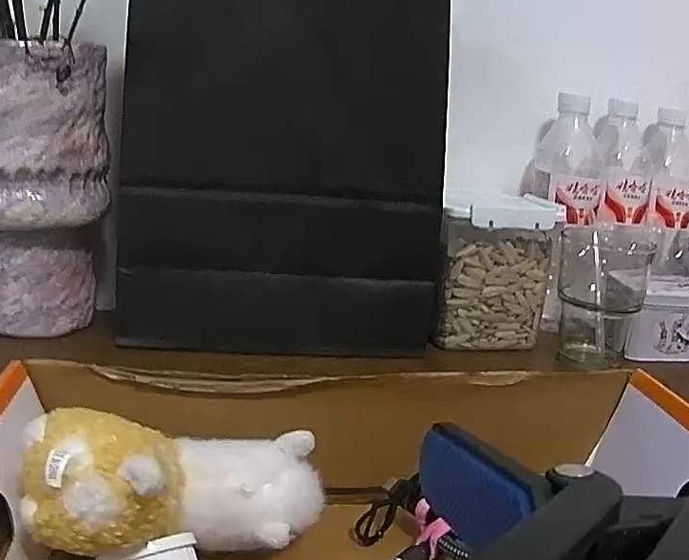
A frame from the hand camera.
Of the open cardboard box seen at (326, 394) and the yellow-and-white plush toy seen at (164, 489), nearest the camera position is the yellow-and-white plush toy.
The actual distance between the black paper bag seen at (283, 151) and the yellow-and-white plush toy seen at (164, 489) is close to 358 millimeters.
Relative to the camera, the black paper bag seen at (283, 151) sits at a depth of 543 millimeters.
The picture puts point (441, 527) at a depth of 311 millimeters.
Between point (221, 236) and point (649, 167), the nearer to the camera turns out to be point (221, 236).
Point (59, 54) lies at roughly 487 millimeters from the camera.
The open cardboard box seen at (326, 394) and point (441, 527) are 88 millimeters apart.
